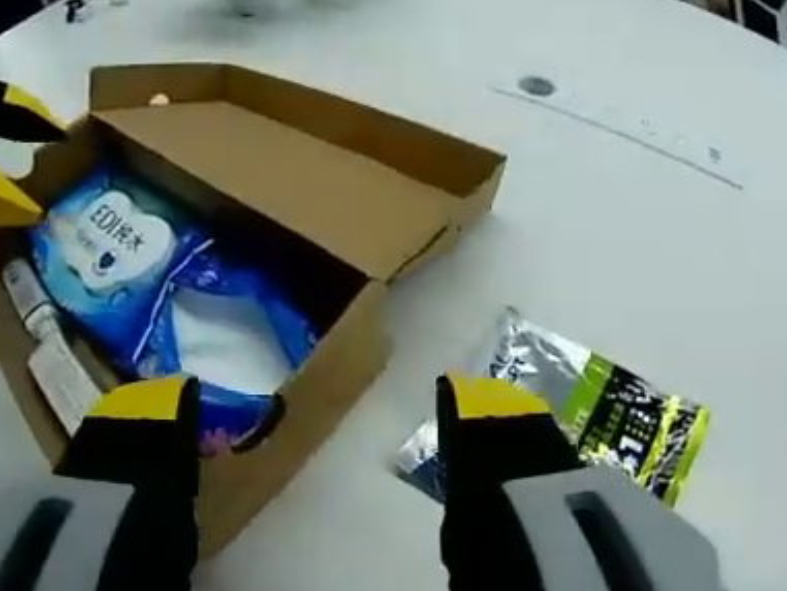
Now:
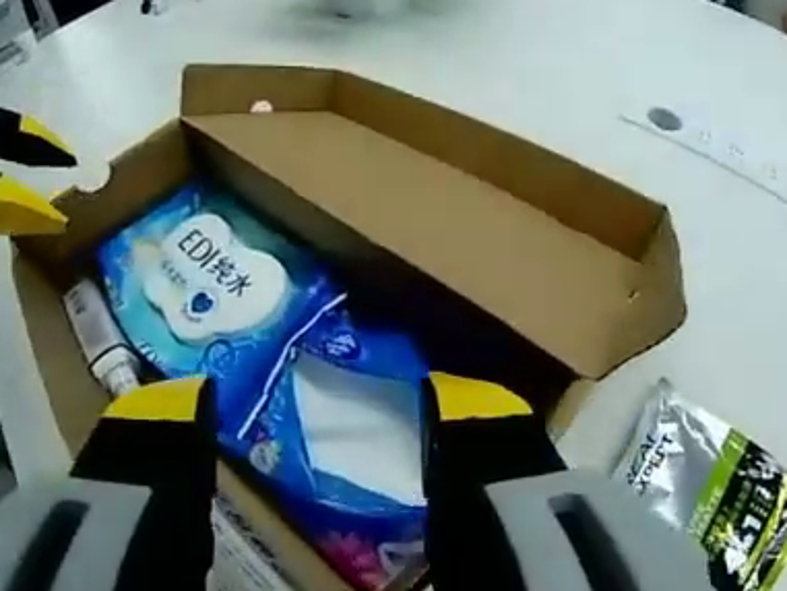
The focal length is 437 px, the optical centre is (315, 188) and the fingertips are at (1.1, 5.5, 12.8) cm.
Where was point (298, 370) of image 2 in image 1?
[176, 301]
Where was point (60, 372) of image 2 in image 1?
[3, 334]
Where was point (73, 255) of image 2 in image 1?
[8, 237]
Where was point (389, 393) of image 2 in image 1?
[243, 313]
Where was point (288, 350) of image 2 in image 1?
[167, 285]
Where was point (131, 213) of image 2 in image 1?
[51, 197]
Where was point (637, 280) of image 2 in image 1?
[453, 210]
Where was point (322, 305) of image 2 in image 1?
[193, 249]
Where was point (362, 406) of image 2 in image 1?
[224, 326]
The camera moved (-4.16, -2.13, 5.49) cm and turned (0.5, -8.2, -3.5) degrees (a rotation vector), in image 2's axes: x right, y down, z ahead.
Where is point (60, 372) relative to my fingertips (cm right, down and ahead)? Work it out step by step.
Same point in image 1: (3, 334)
Lens distortion: too large to triangulate
Depth by eye ≈ 18.0 cm
Right of the camera ≈ -12.9 cm
Down from the camera ≈ 9.4 cm
From the fingertips = (right, down, depth) − fingertips = (-12.9, 9.4, 18.0) − (1.1, 5.5, 12.8) = (-14.0, 3.9, 5.2) cm
Between the fingers? no
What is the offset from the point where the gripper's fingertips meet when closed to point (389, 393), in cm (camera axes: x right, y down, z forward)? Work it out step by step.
Same point in image 1: (243, 313)
Lens distortion: too large to triangulate
Depth by eye ≈ 17.0 cm
Right of the camera ≈ 3.2 cm
Down from the camera ≈ 8.8 cm
From the fingertips = (right, down, depth) − fingertips = (3.2, 8.8, 17.0) − (1.1, 5.5, 12.8) = (2.1, 3.3, 4.2) cm
Between the fingers? no
